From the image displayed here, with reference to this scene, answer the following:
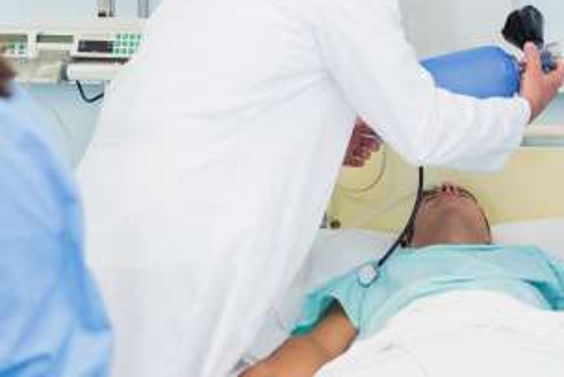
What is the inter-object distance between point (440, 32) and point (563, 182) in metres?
0.45

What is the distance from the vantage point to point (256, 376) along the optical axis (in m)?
2.07

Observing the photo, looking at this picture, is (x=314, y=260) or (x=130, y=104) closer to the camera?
(x=130, y=104)

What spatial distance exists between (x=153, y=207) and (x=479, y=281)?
659mm

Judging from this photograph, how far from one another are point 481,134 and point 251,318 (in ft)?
1.68

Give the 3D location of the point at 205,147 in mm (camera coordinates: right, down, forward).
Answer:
(-120, -63, 1880)

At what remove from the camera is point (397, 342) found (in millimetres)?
1942

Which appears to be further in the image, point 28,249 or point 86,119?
point 86,119

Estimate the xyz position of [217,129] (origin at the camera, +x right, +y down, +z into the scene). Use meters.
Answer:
(-0.10, -0.09, 1.90)

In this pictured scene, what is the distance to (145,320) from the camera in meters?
1.83

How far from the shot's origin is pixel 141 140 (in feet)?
6.21

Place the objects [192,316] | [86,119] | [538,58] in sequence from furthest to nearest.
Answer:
[86,119] > [538,58] > [192,316]

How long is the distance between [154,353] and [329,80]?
0.53 meters

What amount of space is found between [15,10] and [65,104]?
0.27 m

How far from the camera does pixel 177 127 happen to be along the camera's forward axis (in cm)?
188

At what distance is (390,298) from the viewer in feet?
7.30

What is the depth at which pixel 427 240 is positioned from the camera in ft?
8.43

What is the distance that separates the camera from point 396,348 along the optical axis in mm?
1944

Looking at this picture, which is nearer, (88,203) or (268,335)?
(88,203)

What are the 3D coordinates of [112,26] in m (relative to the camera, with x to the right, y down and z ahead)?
(-0.39, -0.37, 2.78)

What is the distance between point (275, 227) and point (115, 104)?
33cm

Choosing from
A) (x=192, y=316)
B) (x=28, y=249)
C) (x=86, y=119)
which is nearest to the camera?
(x=28, y=249)

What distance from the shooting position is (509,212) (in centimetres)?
279
